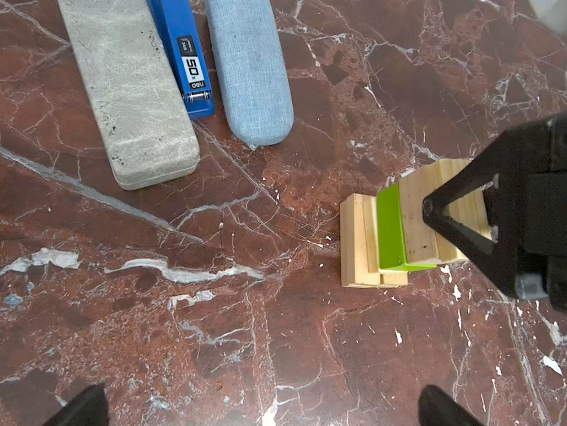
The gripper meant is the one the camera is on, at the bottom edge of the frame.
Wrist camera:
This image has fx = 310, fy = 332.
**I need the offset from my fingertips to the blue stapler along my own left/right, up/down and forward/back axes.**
The end effector reaches the blue stapler with its fingertips after moving 6.4 cm to the left, 9.6 cm up and 22.4 cm forward.

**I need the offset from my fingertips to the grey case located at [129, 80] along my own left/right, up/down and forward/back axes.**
The end effector reaches the grey case with its fingertips after moving 10.3 cm to the left, 7.7 cm up and 20.3 cm forward.

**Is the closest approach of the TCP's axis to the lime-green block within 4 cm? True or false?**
false

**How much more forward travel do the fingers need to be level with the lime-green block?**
Along the gripper's pointing direction, the lime-green block lies ahead of the fingertips by 15.1 cm.

